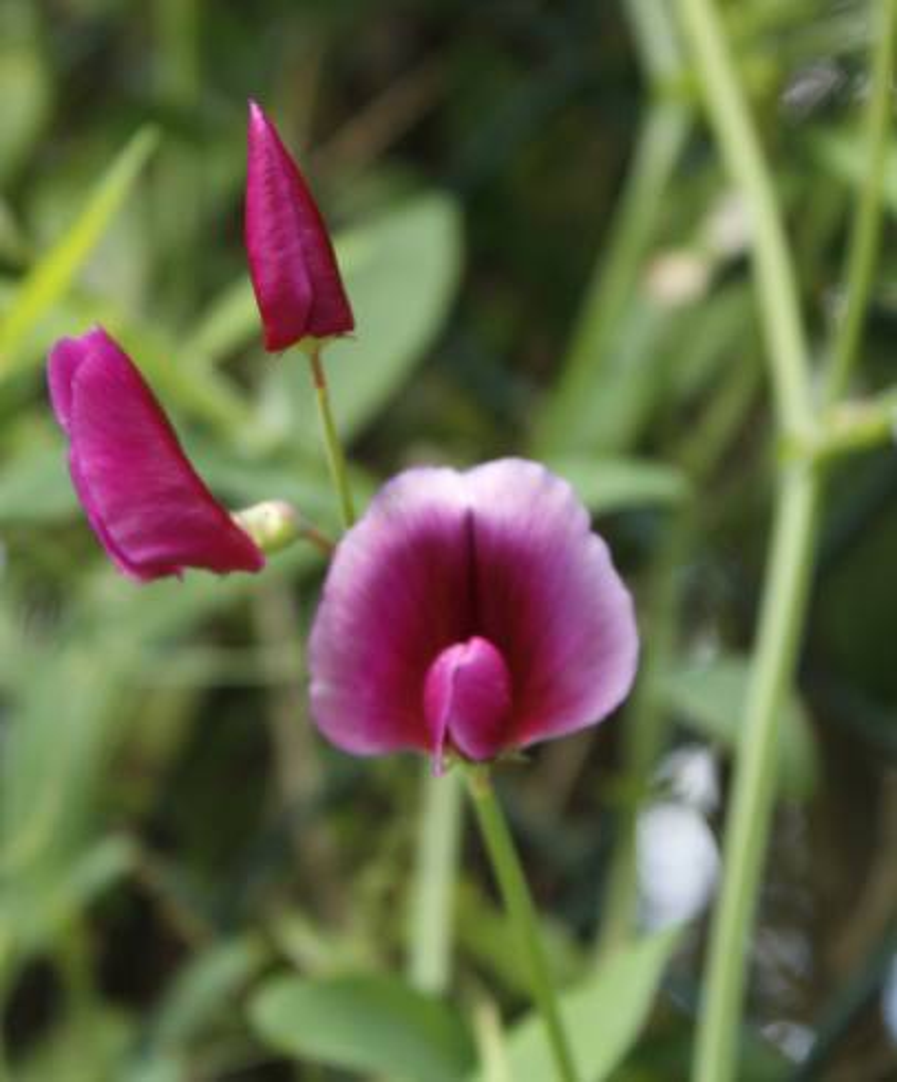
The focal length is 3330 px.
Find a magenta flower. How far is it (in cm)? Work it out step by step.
Pixel: (469, 617)
Endpoints: (312, 681), (610, 561)
Span in the image = √((610 − 312)² + (681 − 561)²) = 321 px
Real span ≈ 2.5 cm
Depth = focal length × real span ÷ span in the image = 3330 × 2.5 ÷ 321 = 25.9 cm
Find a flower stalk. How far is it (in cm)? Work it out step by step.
Pixel: (332, 438)
Endpoints: (312, 345), (347, 528)
Span in the image = √((347 − 312)² + (528 − 345)²) = 186 px
Real span ≈ 1.5 cm
Depth = focal length × real span ÷ span in the image = 3330 × 1.5 ÷ 186 = 26.9 cm
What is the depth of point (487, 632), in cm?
26.7
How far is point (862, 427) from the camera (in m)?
0.346
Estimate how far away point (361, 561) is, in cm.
25.8
